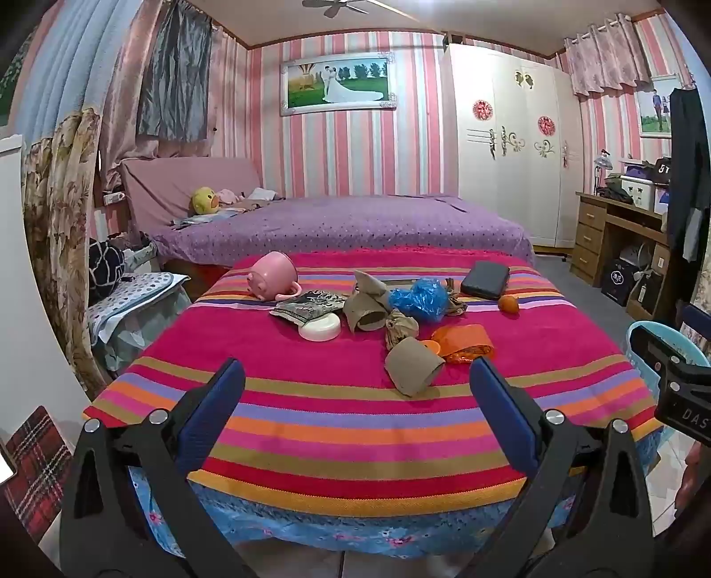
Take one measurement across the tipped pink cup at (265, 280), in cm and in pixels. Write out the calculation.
Actual size ≈ 9.0 cm
Edge pixels: (248, 286), (296, 270)
Apparent size = √((296 − 248)² + (286 − 270)²) = 51 px
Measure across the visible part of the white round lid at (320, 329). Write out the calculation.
Actual size ≈ 5.6 cm
Edge pixels: (301, 337), (340, 322)
Apparent size = √((340 − 301)² + (337 − 322)²) = 42 px
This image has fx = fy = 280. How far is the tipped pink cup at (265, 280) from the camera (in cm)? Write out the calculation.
Distance from the camera = focal length × actual size / apparent size = 280 × 9.0 / 51 = 49.4 cm
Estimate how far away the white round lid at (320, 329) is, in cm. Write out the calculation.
Distance from the camera = focal length × actual size / apparent size = 280 × 5.6 / 42 = 37.3 cm
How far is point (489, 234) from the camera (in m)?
1.14
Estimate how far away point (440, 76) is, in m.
2.40
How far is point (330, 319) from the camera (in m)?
0.39
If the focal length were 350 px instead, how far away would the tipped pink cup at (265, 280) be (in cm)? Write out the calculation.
Distance from the camera = focal length × actual size / apparent size = 350 × 9.0 / 51 = 61.8 cm
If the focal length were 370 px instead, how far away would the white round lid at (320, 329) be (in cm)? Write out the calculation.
Distance from the camera = focal length × actual size / apparent size = 370 × 5.6 / 42 = 49.3 cm
